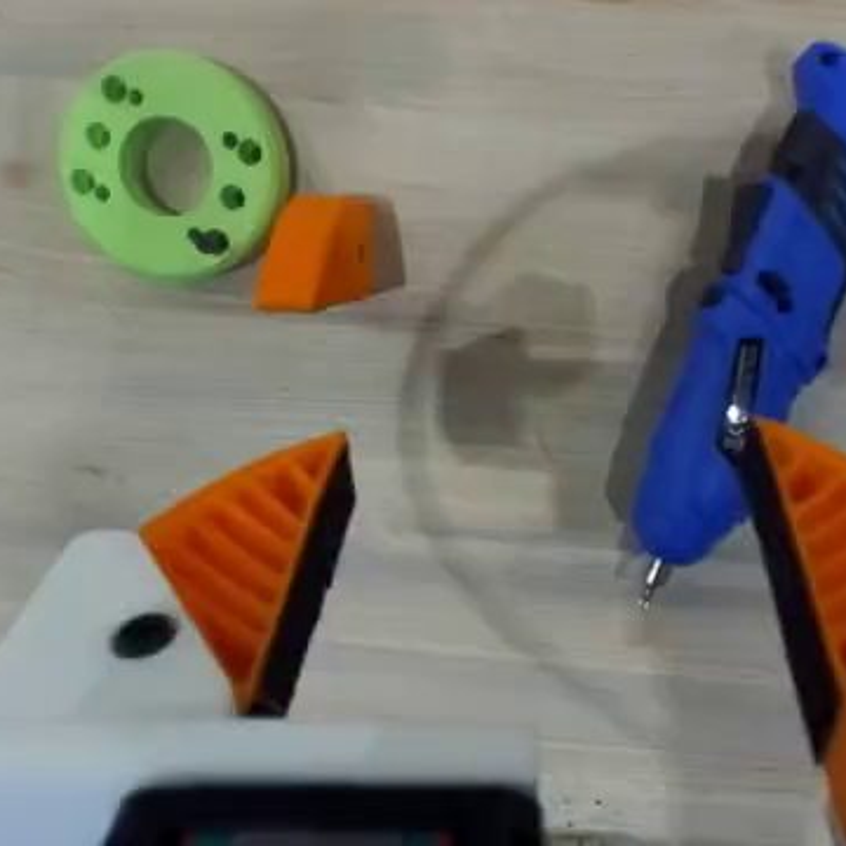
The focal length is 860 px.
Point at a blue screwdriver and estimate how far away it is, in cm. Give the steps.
Position in the image: (762, 330)
Edge pixels: (707, 289), (828, 335)
Apparent span = sqrt((828 - 707)^2 + (335 - 289)^2) = 129 px
Actual span: about 4.9 cm
Depth = focal length * actual span / apparent span = 860 * 4.9 / 129 = 32.7 cm
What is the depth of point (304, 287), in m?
0.281
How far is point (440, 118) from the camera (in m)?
0.354
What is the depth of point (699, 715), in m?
0.399
